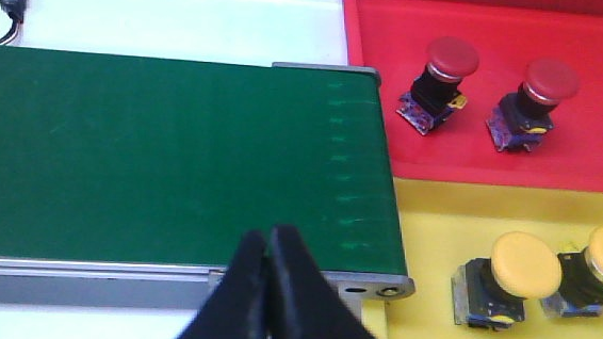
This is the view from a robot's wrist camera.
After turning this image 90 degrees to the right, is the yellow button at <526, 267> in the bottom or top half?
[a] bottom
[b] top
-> [a] bottom
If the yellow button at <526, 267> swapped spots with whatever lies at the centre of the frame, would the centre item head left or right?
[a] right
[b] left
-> [a] right
